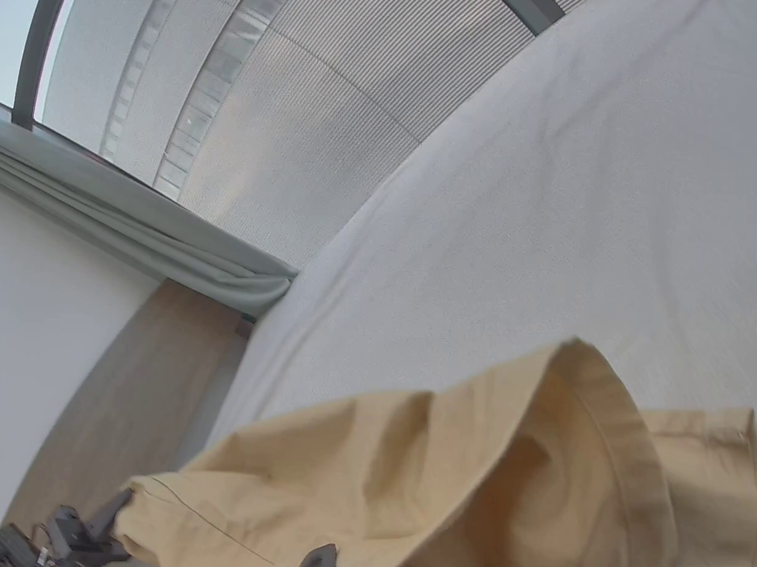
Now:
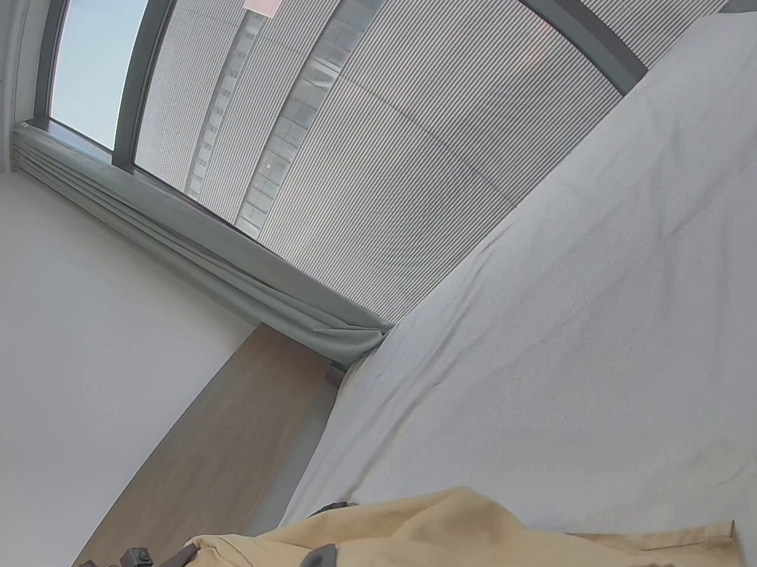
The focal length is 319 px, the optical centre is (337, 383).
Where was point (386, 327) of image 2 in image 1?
[293, 273]
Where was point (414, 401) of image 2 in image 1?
[306, 336]
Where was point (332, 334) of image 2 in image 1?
[239, 284]
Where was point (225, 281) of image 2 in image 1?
[128, 236]
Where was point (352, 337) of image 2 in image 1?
[259, 285]
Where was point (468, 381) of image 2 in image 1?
[351, 307]
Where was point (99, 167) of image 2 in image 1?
[0, 128]
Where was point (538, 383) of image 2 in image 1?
[408, 294]
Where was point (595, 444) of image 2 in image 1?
[454, 340]
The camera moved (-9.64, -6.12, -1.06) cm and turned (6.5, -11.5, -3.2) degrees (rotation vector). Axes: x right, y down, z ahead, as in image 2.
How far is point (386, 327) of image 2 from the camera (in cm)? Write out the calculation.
In image 1: (293, 273)
Lens distortion: small
With the camera's turn undone = (293, 273) rotated by (-6.5, 11.5, 3.2) degrees = (363, 312)
Disparity in x = 363 - 386 = -23 px
Pixels from centre = 363 - 337 = 26 px
Depth = (focal length × move right - pixels from centre × move ahead) / disparity = (319 × (-9.64) - 26 × (-1.06)) / (-23) = (-3075.16 - (-27.56)) / (-23) = -3047.6 / (-23) = 132.5 cm
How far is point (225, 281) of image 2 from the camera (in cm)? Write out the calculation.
In image 1: (128, 236)
Lens distortion: too large to triangulate
Depth by eye ≈ 131.8 cm
